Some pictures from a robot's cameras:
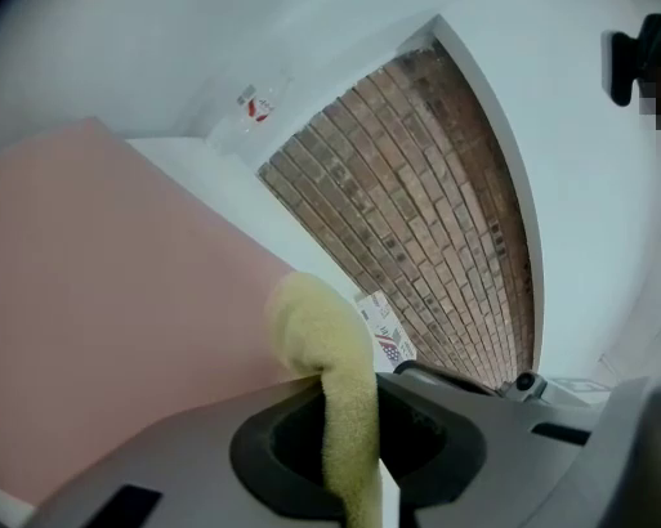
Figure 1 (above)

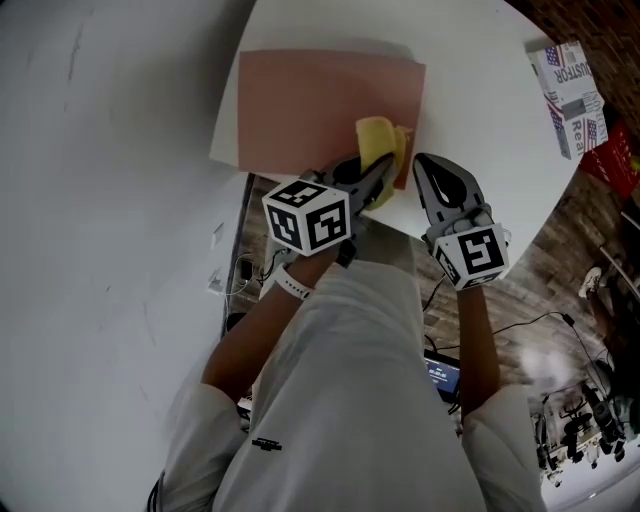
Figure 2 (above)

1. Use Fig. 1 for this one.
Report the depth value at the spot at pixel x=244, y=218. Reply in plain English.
From the lens, the spot at pixel x=244, y=218 is about 334 mm away.
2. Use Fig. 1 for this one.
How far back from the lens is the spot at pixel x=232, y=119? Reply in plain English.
Along the camera's viewing axis, the spot at pixel x=232, y=119 is 312 mm out.
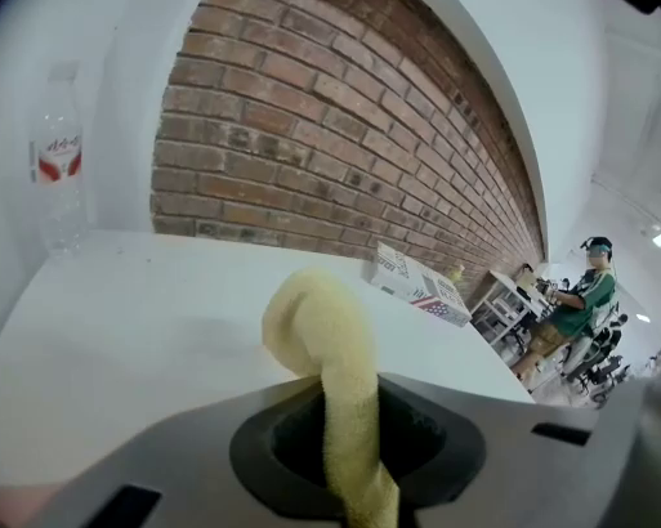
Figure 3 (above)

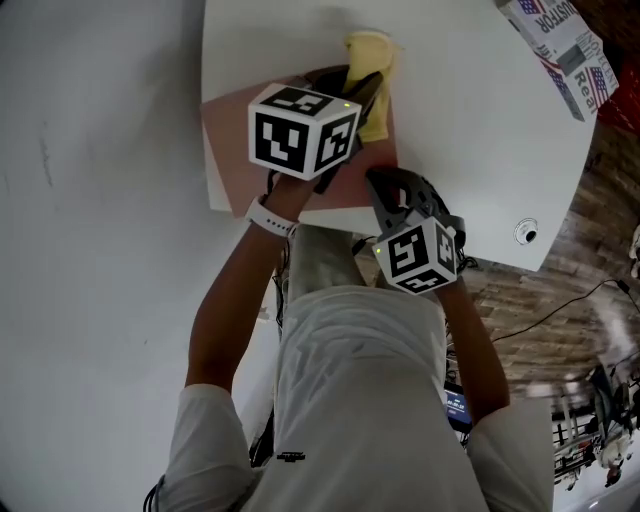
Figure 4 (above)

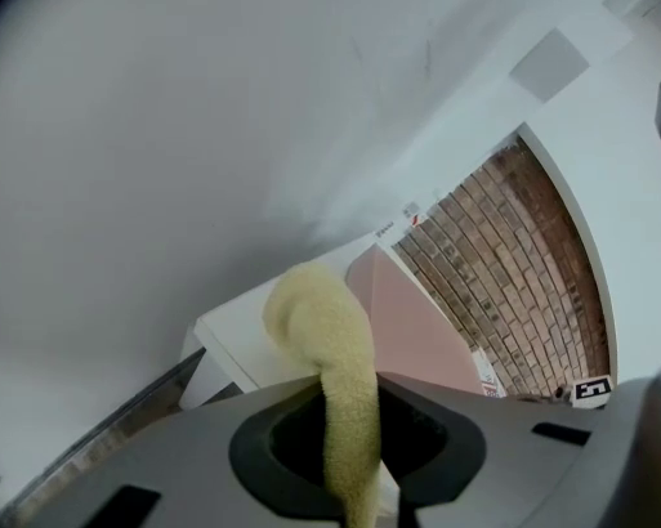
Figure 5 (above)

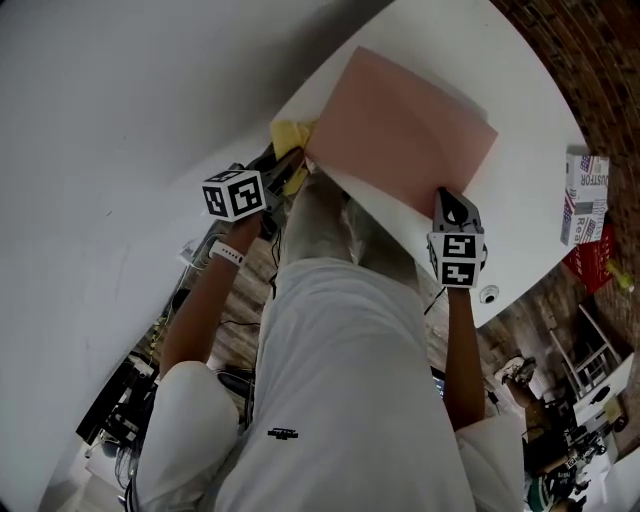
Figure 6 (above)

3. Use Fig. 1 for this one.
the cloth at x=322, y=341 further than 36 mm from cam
Yes
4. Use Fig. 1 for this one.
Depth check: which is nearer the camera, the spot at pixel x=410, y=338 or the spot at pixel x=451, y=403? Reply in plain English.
Of the two, the spot at pixel x=410, y=338 and the spot at pixel x=451, y=403, the one nearest the camera is the spot at pixel x=451, y=403.
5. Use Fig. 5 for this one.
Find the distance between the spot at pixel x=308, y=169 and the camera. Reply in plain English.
From the lens, the spot at pixel x=308, y=169 is about 266 mm away.
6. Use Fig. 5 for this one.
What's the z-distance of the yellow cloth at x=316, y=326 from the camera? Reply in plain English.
Judging by eye, the yellow cloth at x=316, y=326 is 86 mm from the camera.
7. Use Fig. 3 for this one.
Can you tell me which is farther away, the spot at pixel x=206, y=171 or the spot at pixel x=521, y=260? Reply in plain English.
Ranking the spot at pixel x=206, y=171 and the spot at pixel x=521, y=260 by depth, the farther comes out as the spot at pixel x=521, y=260.
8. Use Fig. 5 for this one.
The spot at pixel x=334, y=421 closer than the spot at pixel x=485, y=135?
Yes
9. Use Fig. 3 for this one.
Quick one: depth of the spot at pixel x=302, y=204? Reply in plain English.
The distance from the camera to the spot at pixel x=302, y=204 is 534 mm.
